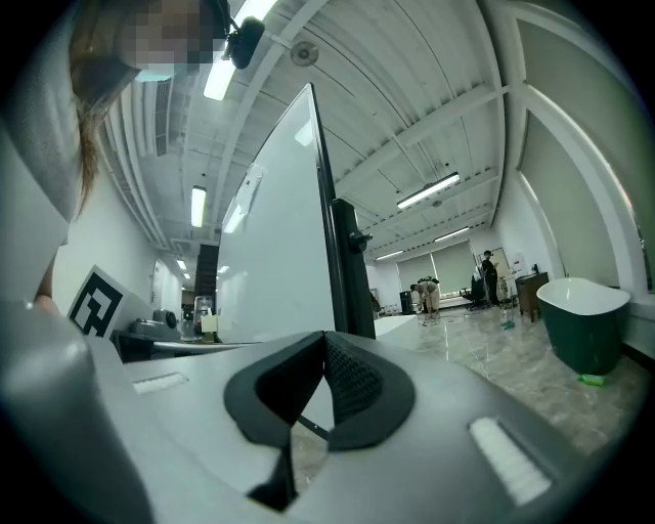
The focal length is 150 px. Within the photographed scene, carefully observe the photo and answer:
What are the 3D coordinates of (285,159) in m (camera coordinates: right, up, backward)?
(-0.098, 0.233, -0.333)

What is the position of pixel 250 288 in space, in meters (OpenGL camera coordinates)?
(-0.201, -0.089, -0.381)

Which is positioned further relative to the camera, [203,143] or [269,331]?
[203,143]

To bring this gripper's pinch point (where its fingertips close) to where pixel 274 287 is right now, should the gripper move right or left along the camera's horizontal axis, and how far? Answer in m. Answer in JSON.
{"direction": "left", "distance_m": 0.088}

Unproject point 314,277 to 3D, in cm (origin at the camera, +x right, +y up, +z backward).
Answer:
(-1.4, -3.0, -19.8)

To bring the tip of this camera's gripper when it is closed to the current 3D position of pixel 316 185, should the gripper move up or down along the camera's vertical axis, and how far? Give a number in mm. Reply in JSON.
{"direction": "up", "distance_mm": 158}

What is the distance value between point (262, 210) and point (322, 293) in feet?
1.005

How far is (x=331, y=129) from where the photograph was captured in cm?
143.9

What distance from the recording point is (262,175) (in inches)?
17.38

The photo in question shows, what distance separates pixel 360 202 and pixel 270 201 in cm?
276.0

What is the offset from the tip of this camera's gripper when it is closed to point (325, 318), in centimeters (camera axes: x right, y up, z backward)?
(0.8, -2.2, -6.6)

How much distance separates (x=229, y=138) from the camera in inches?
46.84

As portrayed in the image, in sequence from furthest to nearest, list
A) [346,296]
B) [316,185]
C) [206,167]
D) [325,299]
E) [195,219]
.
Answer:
[195,219] → [206,167] → [316,185] → [325,299] → [346,296]

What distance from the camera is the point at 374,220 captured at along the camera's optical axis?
3.577 m

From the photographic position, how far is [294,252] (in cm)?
24.2

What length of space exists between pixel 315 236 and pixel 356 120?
6.135 feet

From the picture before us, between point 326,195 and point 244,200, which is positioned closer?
point 326,195

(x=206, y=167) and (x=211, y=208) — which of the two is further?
(x=211, y=208)

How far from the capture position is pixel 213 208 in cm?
216.9

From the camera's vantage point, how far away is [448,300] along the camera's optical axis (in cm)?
416.2

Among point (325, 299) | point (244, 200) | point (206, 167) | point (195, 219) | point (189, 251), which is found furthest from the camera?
point (189, 251)

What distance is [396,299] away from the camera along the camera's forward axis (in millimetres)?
5025

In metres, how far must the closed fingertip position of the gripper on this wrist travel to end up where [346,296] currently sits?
0.050

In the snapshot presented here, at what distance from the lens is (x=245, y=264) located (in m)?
0.436

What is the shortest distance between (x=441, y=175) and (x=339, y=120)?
2048 mm

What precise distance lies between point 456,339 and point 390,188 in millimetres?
2805

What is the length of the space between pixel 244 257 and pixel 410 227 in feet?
14.696
